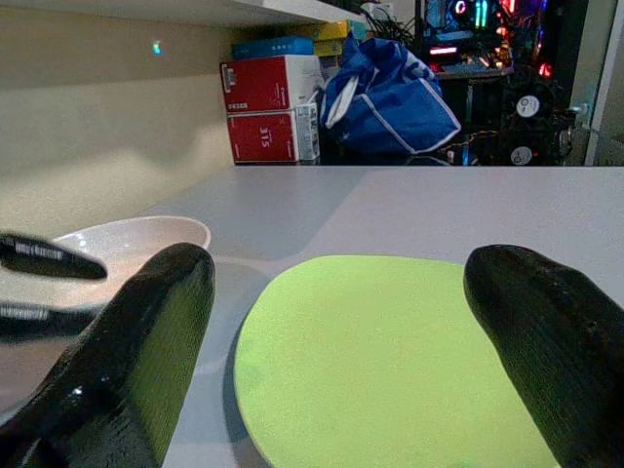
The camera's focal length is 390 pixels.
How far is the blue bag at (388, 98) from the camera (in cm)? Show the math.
True span ~ 24.5 cm
Edge pixels: (327, 86), (452, 111)
Span in pixels = sqrt((452 - 327)**2 + (111 - 86)**2) = 127 px
Distance from the camera = focal length * true span / span in pixels = 390 * 24.5 / 127 = 75.2 cm
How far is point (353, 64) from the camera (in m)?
0.764
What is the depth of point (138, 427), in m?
0.061
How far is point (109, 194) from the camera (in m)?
0.565
